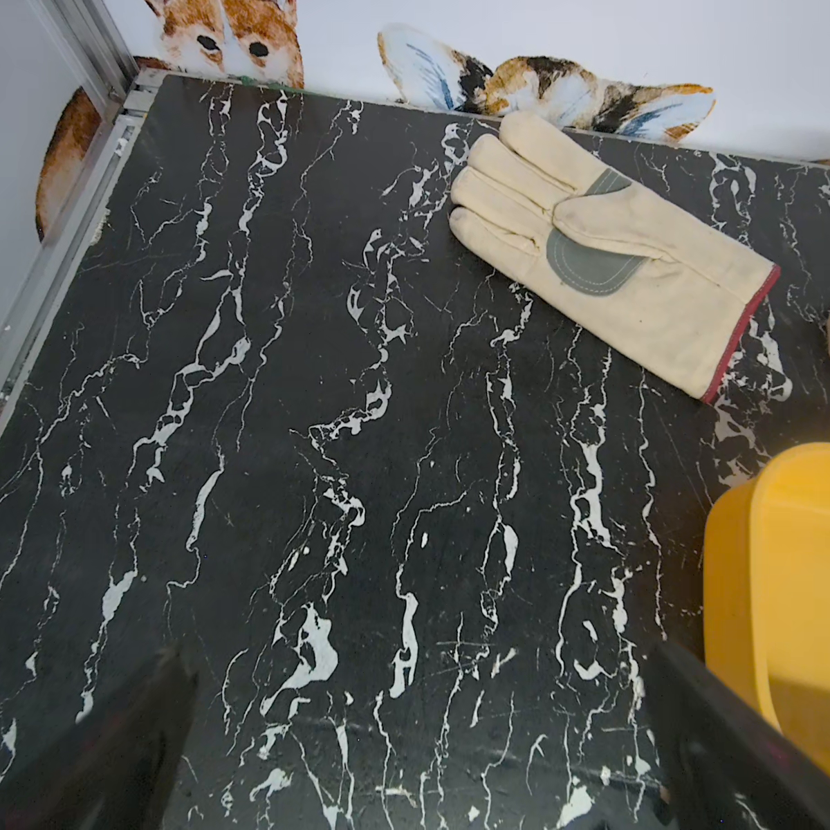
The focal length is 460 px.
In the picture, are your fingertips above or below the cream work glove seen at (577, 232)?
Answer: In the picture, the fingertips are below the cream work glove seen at (577, 232).
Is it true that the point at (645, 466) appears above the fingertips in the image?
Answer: Yes.
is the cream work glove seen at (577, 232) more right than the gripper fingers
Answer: Yes.
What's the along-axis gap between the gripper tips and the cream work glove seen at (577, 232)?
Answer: That'd be 30.5 cm.
